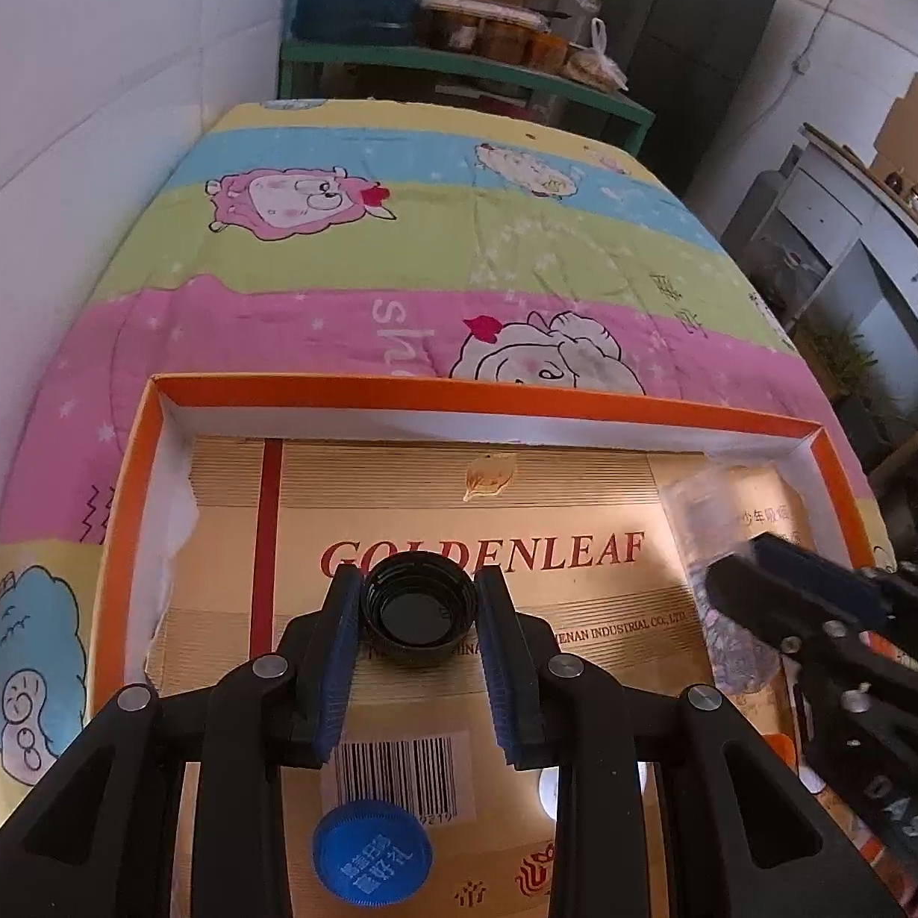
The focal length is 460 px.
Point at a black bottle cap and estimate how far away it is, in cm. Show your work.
Location: (418, 607)
Endpoints: (407, 664), (429, 552)
Span in pixels = sqrt((429 - 407)^2 + (664 - 552)^2) = 114 px
Physical span ≈ 3.1 cm
Depth = focal length * physical span / span in pixels = 460 * 3.1 / 114 = 12.5 cm
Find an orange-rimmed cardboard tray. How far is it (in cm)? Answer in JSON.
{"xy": [431, 393], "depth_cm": 14.1}
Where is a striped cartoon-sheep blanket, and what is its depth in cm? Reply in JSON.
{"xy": [431, 245], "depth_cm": 23.5}
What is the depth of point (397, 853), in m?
0.079
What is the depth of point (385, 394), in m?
0.140
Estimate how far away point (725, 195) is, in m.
1.561
